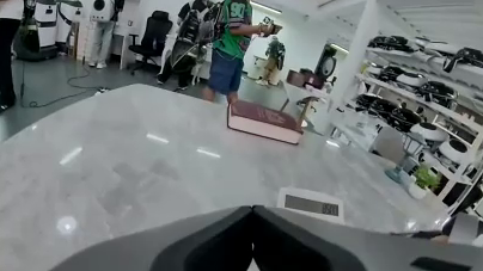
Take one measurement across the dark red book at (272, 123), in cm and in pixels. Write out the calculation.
Physical size ≈ 22.7 cm
Edges: (227, 112), (302, 131)
Size in pixels = √((302 − 227)² + (131 − 112)²) = 77 px
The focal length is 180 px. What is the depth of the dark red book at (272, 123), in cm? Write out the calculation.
Distance = focal length × physical size / size in pixels = 180 × 22.7 / 77 = 53.1 cm
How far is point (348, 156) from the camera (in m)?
0.583
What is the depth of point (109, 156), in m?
0.252
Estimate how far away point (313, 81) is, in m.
2.073
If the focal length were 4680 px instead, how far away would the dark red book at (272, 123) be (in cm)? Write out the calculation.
Distance = focal length × physical size / size in pixels = 4680 × 22.7 / 77 = 1379.7 cm
